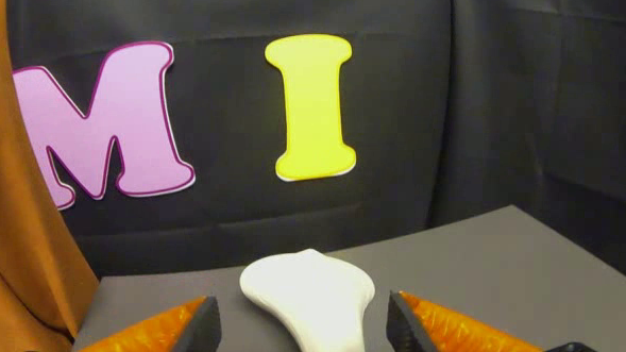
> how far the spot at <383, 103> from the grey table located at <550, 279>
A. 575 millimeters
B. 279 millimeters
A. 575 millimeters
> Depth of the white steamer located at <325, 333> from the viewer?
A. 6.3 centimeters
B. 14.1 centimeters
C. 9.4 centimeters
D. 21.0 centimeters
D. 21.0 centimeters
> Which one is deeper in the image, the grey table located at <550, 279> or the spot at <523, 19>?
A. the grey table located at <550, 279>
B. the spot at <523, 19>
B. the spot at <523, 19>
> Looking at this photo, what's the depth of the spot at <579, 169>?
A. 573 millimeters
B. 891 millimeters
A. 573 millimeters
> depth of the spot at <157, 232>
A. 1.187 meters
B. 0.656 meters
B. 0.656 meters
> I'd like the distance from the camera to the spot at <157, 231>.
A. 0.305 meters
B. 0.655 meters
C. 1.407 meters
B. 0.655 meters
